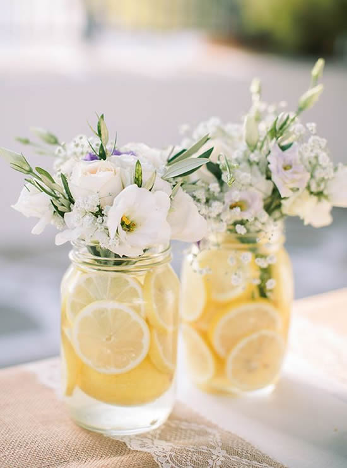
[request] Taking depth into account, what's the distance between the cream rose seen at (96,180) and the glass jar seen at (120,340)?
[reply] About 14.4 centimeters.
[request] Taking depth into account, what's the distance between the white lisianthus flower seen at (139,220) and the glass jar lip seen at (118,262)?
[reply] About 6.8 centimeters.
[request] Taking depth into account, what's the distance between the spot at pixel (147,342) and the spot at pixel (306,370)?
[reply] About 26.7 centimeters.
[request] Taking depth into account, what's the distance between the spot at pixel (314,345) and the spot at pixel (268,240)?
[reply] About 22.9 centimeters.
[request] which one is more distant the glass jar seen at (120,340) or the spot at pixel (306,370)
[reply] The spot at pixel (306,370).
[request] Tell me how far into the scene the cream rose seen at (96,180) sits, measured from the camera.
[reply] About 73.0 centimeters.
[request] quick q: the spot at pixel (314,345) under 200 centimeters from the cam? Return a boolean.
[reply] True
